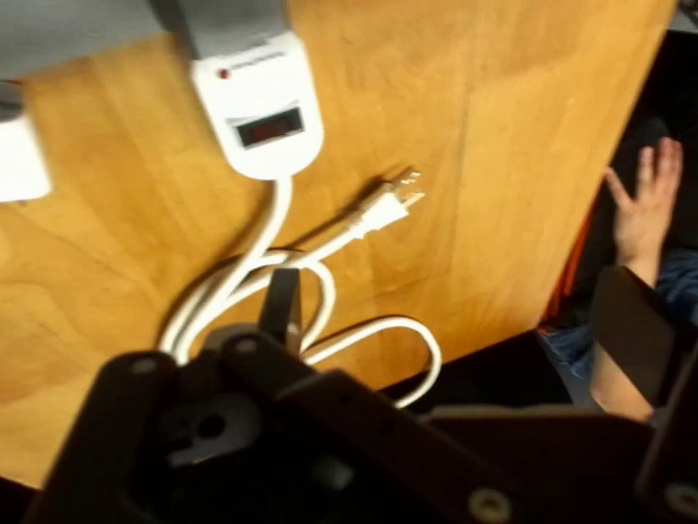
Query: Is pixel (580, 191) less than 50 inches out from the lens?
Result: yes
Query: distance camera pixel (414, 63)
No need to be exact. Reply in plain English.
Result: In this image, the depth of pixel (414, 63) is roughly 12 inches.
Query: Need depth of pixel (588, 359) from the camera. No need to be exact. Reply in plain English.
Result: From where the picture was taken, pixel (588, 359) is about 40 inches away.
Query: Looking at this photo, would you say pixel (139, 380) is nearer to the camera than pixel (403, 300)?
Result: yes
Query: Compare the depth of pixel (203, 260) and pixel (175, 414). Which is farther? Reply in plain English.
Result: Of pixel (203, 260) and pixel (175, 414), the one with the larger depth is pixel (203, 260).
